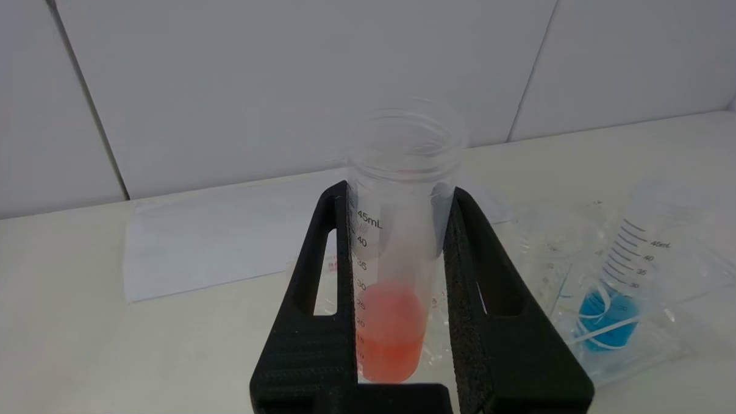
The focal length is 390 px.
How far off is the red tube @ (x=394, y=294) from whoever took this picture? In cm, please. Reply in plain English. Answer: In this image, the depth of the red tube @ (x=394, y=294) is roughly 12.3 cm.
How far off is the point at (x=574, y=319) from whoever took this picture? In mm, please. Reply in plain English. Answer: From the viewpoint of this photo, the point at (x=574, y=319) is 260 mm away.
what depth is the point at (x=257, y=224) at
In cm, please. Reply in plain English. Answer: The camera is separated from the point at (x=257, y=224) by 32.1 cm.
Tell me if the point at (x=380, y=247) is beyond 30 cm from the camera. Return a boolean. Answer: false
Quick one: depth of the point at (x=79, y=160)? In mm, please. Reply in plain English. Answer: The point at (x=79, y=160) has a depth from the camera of 301 mm.
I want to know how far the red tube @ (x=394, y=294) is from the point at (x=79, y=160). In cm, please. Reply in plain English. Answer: Between the red tube @ (x=394, y=294) and the point at (x=79, y=160), the distance is 30.1 cm.
